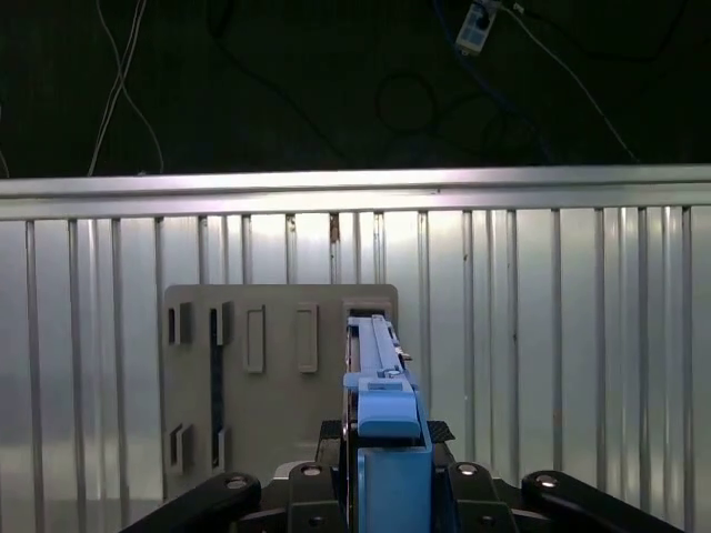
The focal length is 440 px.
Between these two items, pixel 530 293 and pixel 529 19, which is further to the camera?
pixel 529 19

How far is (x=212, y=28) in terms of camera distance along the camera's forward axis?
122.5 cm

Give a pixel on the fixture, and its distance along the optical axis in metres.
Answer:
[268,379], 0.390 metres

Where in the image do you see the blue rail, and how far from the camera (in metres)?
(389, 416), 0.121 metres

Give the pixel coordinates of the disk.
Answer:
(377, 355)

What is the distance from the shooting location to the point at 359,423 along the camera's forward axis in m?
0.121

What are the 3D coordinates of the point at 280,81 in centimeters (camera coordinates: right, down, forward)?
(-20.2, -53.0, 122.5)

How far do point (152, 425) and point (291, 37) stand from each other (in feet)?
3.744

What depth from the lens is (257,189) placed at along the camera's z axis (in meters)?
0.397

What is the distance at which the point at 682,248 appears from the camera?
395 millimetres

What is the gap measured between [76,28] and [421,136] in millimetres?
1020

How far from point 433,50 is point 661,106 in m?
0.657

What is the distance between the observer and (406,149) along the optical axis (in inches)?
48.23

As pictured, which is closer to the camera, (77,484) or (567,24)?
(77,484)

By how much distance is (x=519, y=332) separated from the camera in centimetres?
39.7

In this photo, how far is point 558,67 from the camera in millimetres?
1211

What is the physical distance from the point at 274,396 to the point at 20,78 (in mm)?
1375

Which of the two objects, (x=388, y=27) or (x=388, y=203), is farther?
(x=388, y=27)

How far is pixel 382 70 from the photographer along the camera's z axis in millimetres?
1216

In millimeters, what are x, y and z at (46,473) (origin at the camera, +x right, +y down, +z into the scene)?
(-282, 186, 400)
